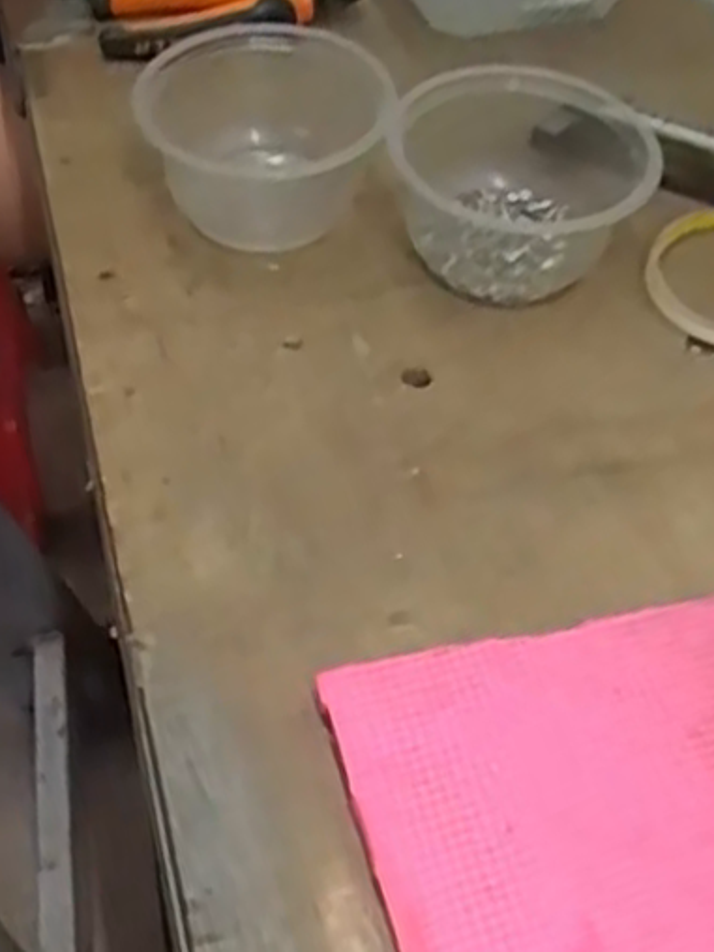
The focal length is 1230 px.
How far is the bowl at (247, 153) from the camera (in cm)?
57.6
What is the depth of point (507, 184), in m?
0.53
